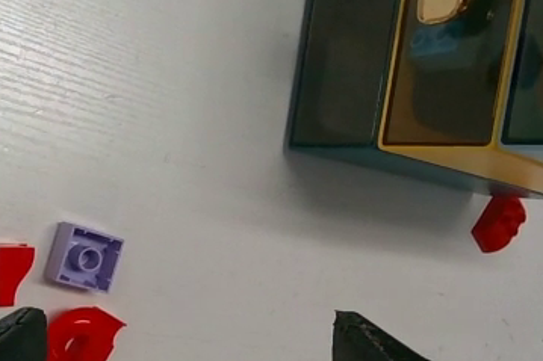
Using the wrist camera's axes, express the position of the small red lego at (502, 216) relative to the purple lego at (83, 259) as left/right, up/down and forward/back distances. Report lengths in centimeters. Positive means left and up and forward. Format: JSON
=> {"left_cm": -33.5, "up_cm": 3.7, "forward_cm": 20.1}
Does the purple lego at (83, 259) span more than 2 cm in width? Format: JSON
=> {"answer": true}
